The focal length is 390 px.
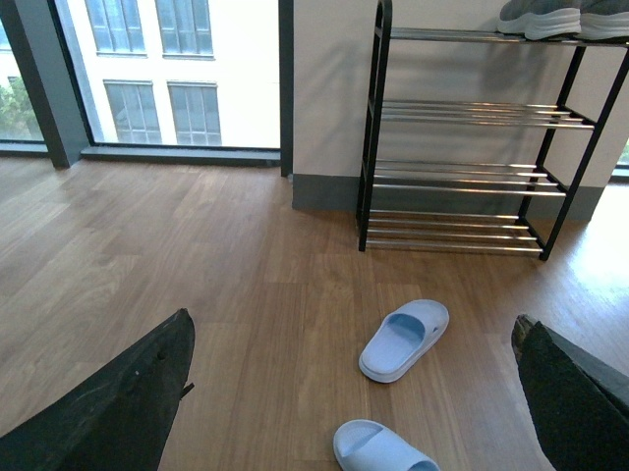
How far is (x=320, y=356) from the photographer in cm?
73.8

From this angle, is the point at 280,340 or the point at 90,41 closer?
the point at 280,340

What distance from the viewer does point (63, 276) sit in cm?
93.1

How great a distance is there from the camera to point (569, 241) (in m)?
1.08

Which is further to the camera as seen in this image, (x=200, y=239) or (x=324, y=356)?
(x=200, y=239)

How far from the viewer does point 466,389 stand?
26.85 inches

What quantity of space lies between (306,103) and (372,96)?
0.19 metres

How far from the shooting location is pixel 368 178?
963mm

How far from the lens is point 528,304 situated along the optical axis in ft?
2.81

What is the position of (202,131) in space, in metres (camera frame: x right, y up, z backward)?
(-0.541, 0.531, -1.903)

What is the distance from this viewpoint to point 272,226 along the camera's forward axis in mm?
1141

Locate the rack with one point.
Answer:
[462, 137]

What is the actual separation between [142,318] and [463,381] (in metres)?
0.64

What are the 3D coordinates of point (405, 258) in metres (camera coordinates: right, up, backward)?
(0.233, -0.045, -1.005)

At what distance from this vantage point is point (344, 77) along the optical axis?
40.01 inches

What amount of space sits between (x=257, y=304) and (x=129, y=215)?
593mm

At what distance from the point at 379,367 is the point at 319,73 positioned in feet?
2.43

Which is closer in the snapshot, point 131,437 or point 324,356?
point 131,437
